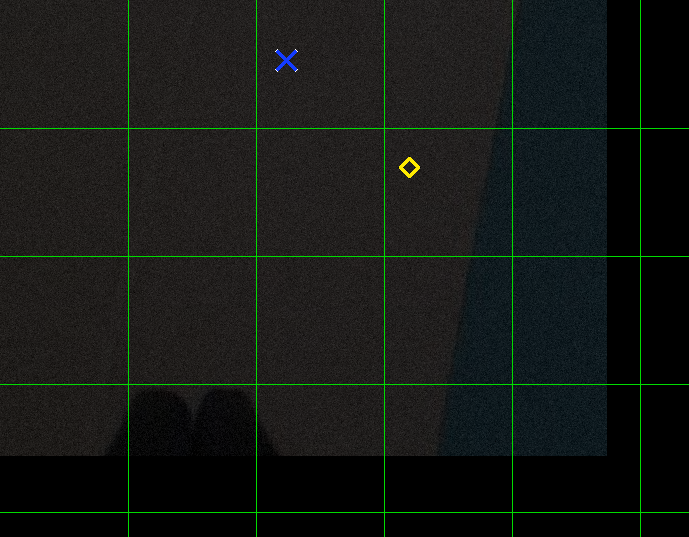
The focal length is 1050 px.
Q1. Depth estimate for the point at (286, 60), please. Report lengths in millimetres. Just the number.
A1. 331

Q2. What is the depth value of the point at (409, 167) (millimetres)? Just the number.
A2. 327

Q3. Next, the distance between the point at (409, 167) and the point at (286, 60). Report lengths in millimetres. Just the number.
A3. 51

